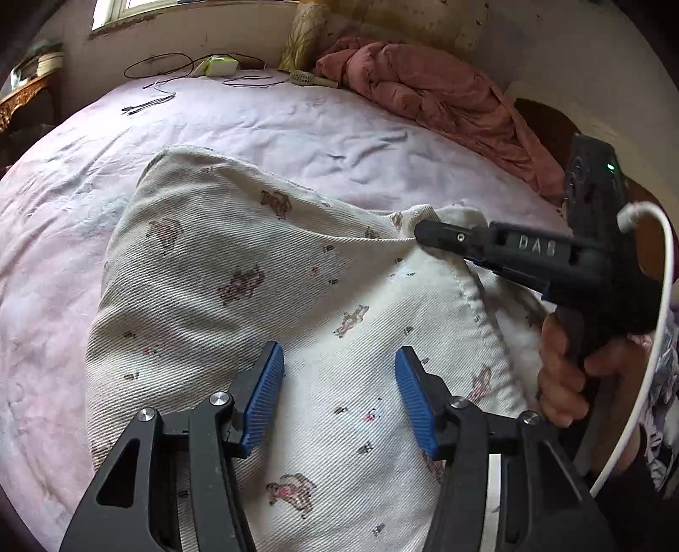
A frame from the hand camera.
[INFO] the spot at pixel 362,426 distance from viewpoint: 93mm
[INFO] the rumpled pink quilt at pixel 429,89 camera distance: 639mm
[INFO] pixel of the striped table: Not in the image
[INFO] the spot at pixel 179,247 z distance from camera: 108mm
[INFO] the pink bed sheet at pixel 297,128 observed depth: 379mm
